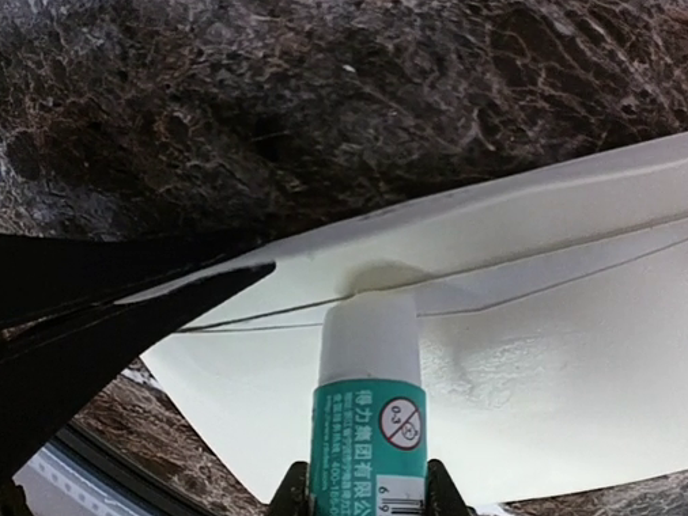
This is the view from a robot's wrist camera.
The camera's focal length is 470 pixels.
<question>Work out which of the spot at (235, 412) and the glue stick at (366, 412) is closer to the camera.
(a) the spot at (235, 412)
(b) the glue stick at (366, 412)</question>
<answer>(b) the glue stick at (366, 412)</answer>
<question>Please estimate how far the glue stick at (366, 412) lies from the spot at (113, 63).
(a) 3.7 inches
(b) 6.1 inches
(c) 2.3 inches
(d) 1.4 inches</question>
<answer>(a) 3.7 inches</answer>
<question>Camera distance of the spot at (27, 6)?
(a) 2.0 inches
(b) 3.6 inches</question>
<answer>(b) 3.6 inches</answer>
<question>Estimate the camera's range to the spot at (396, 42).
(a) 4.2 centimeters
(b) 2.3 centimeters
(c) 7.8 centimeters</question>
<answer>(c) 7.8 centimeters</answer>
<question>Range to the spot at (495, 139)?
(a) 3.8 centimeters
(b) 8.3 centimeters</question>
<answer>(b) 8.3 centimeters</answer>
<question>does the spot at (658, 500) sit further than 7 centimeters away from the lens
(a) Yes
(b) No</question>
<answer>(a) Yes</answer>
